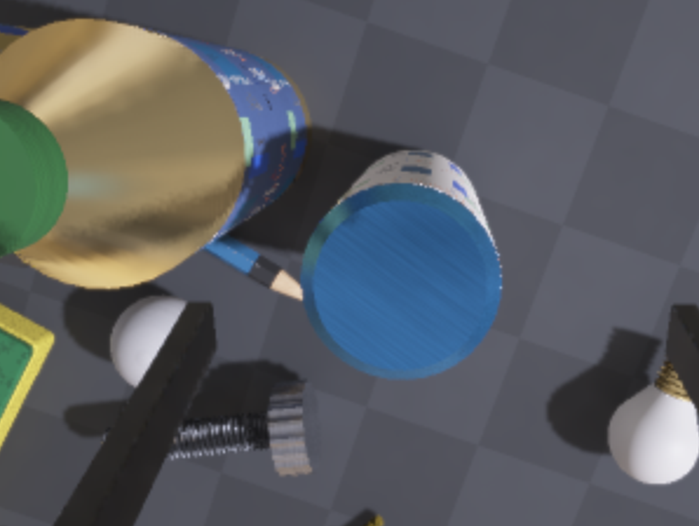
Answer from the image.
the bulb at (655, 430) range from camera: 316 mm
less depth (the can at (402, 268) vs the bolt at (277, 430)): the can
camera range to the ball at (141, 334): 324 mm
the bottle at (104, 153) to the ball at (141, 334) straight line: 162 mm
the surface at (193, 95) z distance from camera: 197 mm
